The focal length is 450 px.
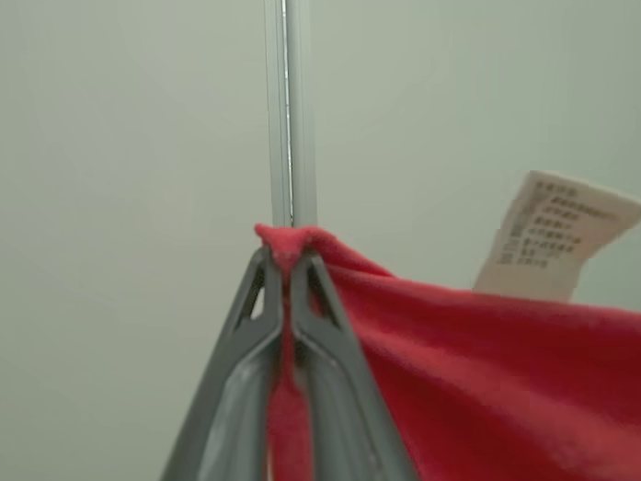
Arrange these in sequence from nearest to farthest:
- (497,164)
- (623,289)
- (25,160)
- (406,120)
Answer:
(25,160)
(406,120)
(497,164)
(623,289)

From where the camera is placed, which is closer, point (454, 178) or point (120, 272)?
point (120, 272)

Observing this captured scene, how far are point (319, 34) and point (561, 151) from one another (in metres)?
0.516

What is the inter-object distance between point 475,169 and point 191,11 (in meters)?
0.535

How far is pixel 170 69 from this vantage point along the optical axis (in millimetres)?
622

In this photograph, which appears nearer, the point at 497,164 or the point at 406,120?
the point at 406,120

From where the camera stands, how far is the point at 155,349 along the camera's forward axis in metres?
0.617

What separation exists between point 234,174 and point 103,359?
0.313 metres

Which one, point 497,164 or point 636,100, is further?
point 636,100

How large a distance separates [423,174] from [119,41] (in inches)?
20.11

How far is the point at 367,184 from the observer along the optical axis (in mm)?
736

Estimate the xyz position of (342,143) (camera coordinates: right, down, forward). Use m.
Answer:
(0.035, -0.154, 0.718)

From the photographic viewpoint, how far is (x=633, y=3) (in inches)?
36.46

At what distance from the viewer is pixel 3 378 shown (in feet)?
1.780

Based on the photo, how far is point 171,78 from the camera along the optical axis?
62.3 centimetres

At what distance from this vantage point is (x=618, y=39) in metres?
0.914

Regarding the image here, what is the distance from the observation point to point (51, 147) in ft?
1.853

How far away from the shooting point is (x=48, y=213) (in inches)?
22.18

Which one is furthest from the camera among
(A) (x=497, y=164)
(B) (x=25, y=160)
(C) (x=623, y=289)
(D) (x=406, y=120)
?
(C) (x=623, y=289)

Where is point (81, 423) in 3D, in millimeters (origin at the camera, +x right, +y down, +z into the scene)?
(-315, 242, 578)

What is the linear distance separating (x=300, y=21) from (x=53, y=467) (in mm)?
718

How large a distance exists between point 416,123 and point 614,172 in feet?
1.522

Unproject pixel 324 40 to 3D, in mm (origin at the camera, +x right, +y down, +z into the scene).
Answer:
(6, -314, 700)
